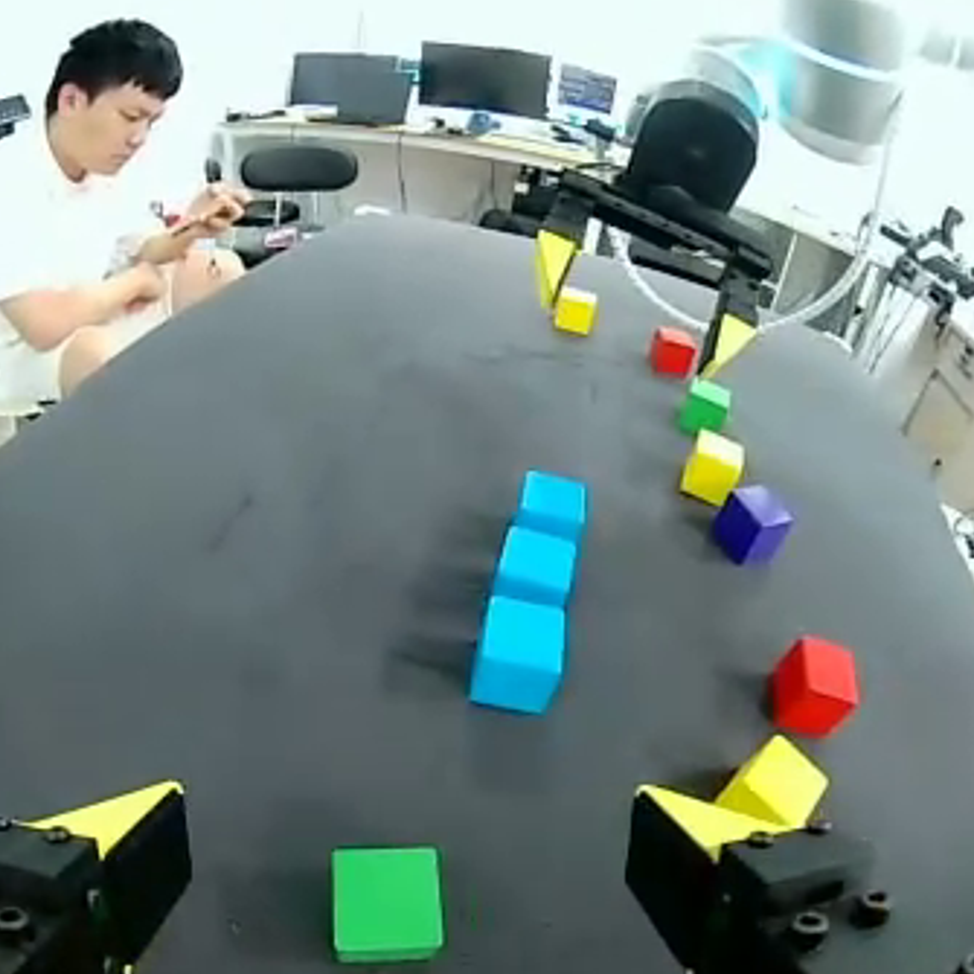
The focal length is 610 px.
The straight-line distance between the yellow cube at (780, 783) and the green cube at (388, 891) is fourteen centimetres.
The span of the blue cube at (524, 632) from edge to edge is three centimetres.
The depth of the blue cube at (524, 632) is twenty-three centimetres.
